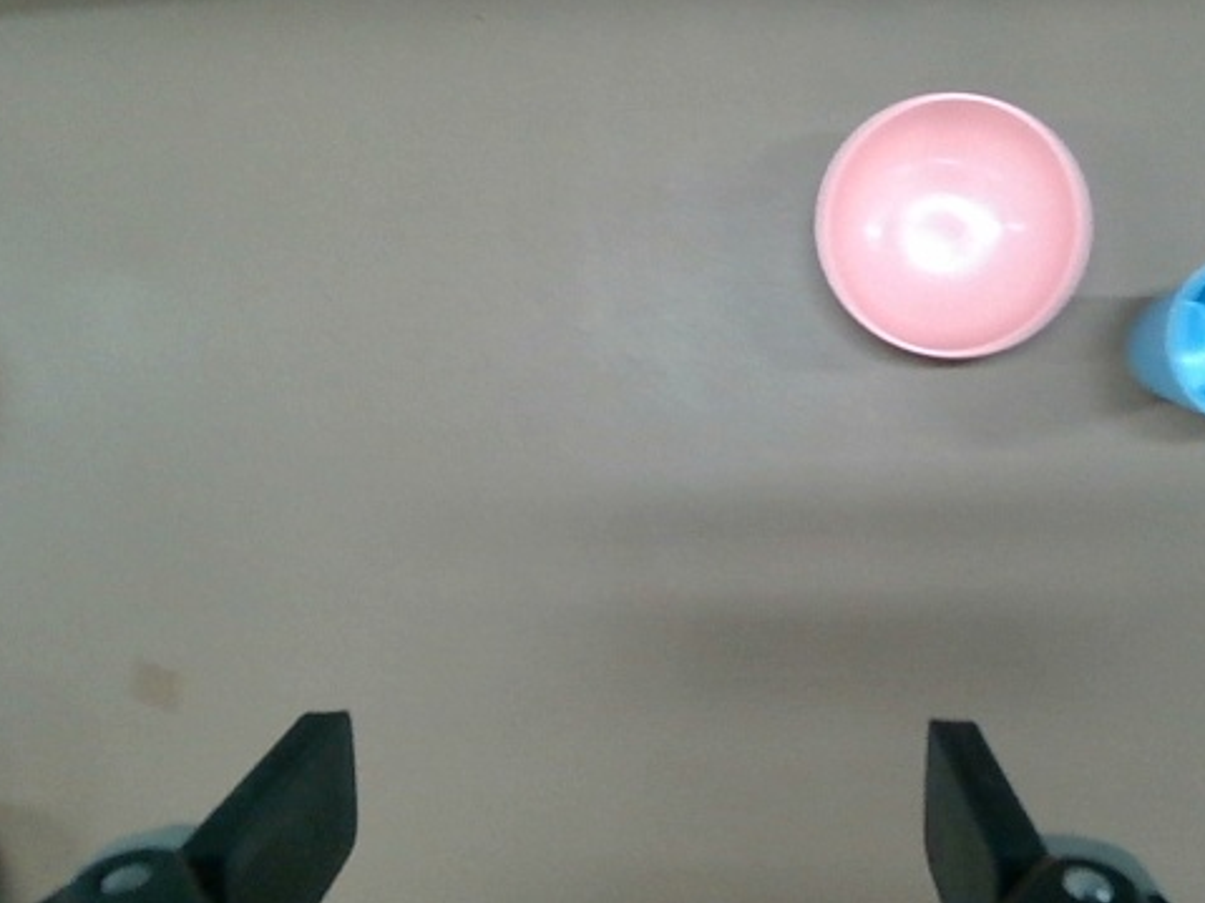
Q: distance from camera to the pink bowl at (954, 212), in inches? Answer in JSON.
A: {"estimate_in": 21.3}
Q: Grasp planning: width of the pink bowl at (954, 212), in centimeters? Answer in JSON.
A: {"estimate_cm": 14.1}
